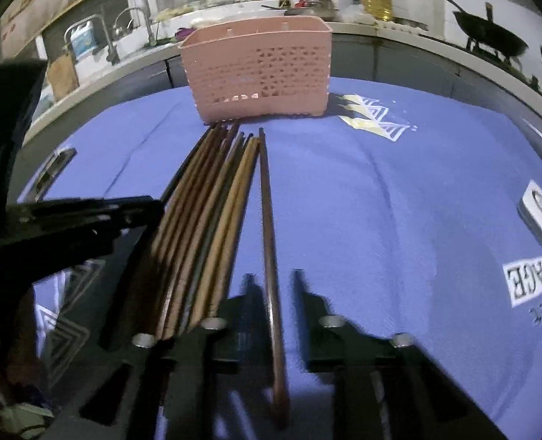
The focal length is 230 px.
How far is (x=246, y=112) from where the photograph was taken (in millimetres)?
245

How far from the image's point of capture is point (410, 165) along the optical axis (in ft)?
0.58

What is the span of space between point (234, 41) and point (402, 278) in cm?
25.1

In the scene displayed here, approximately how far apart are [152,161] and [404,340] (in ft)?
0.86

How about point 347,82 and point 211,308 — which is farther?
point 347,82

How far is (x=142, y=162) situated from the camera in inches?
8.78

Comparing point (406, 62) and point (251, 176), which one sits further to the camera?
point (406, 62)

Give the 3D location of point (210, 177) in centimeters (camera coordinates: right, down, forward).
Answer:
(-5.1, -3.6, 18.6)

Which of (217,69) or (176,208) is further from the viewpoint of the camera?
(217,69)

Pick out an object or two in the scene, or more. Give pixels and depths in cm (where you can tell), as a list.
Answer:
- basket (255,75): 20.8 cm
- sink tap (149,32)

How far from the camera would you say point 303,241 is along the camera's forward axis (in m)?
0.14

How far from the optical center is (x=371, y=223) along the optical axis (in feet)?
0.47

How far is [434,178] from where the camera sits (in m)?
0.17

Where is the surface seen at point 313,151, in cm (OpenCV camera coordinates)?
(3.8, -6.2, 19.8)

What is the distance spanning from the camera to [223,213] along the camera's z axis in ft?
0.52

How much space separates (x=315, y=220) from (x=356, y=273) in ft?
0.15

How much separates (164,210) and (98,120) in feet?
1.64

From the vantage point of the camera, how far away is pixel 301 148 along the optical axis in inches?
7.97
